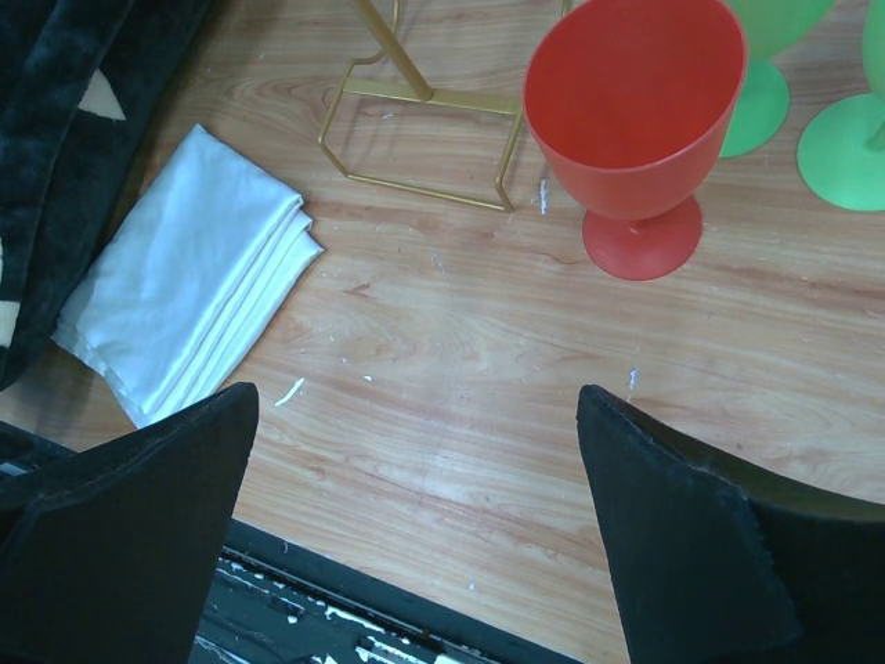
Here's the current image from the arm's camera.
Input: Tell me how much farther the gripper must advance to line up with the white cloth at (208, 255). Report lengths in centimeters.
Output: Close to 27 centimeters.
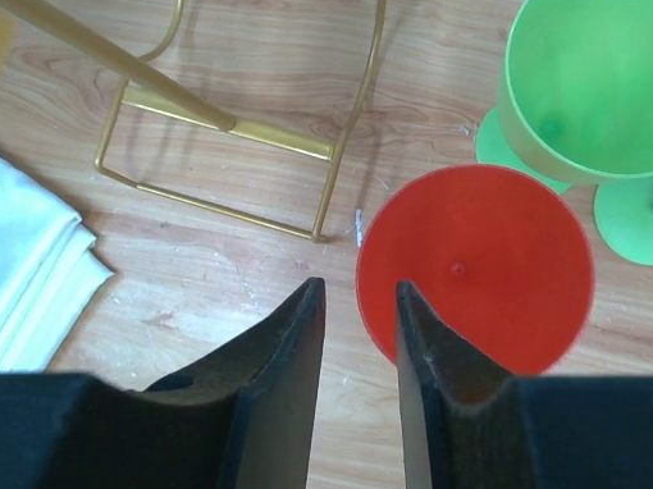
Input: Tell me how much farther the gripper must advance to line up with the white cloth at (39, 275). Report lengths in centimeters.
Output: Close to 12 centimeters.
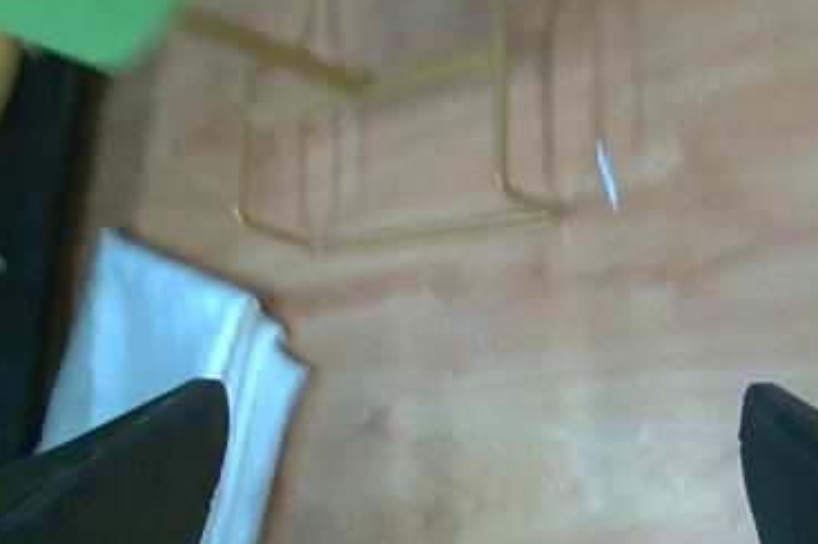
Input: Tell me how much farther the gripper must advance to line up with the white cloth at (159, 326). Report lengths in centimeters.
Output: Close to 22 centimeters.
